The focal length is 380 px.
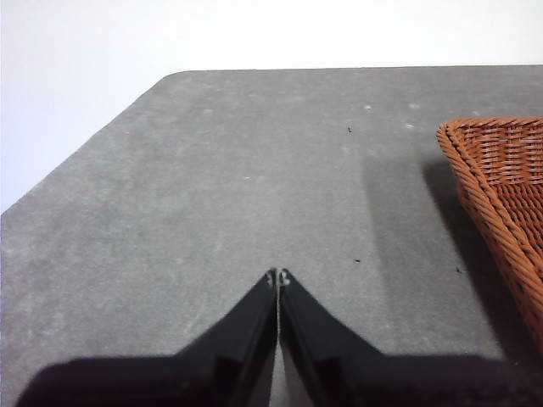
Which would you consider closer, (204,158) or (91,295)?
(91,295)

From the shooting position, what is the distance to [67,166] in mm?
451

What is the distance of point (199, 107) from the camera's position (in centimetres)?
59.5

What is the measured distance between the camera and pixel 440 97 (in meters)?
0.574

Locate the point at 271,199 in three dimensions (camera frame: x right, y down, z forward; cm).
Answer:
(-0.7, -0.4, 37.6)

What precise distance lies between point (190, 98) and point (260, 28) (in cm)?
19.3

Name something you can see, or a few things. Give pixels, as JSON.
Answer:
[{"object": "basket", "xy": [501, 195]}]

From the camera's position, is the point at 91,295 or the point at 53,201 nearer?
the point at 91,295

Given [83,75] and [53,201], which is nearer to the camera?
[53,201]

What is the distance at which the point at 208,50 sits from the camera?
0.727 m

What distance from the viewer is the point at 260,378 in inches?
3.70

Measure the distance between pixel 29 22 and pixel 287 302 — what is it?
0.850 meters

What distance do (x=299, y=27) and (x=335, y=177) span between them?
409 millimetres

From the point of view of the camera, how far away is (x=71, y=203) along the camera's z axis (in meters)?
0.387

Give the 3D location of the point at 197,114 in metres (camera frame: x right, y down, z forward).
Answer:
(-0.120, -0.134, 0.573)

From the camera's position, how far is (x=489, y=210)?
25.1 cm

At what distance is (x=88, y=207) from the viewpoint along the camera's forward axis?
1.245 ft

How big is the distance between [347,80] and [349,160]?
11.49 inches
